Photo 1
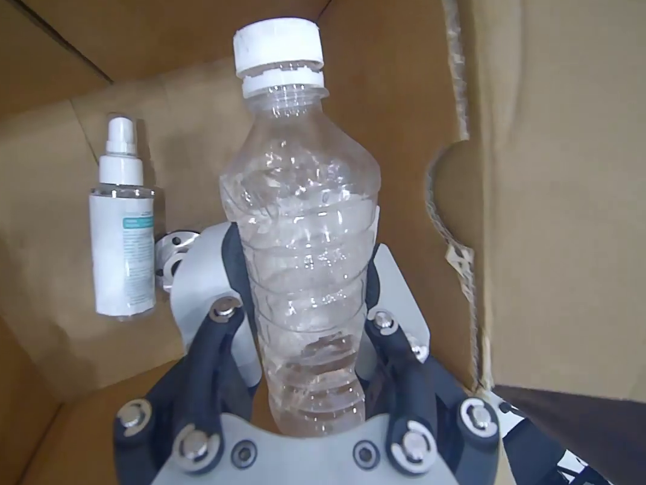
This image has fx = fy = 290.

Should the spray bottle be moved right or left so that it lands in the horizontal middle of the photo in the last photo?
Right
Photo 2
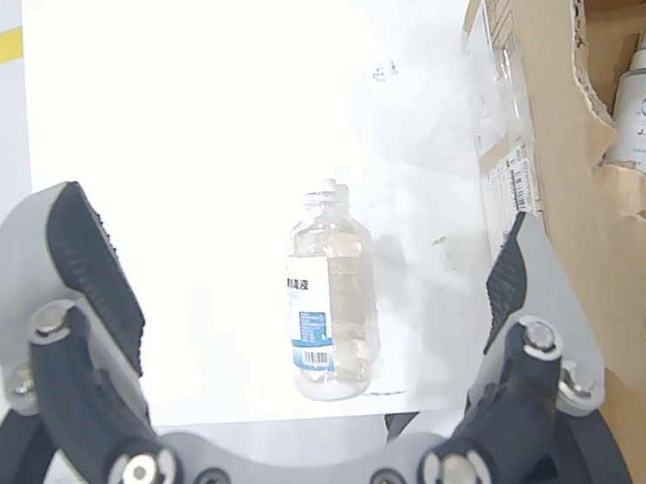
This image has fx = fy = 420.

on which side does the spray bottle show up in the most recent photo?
Right
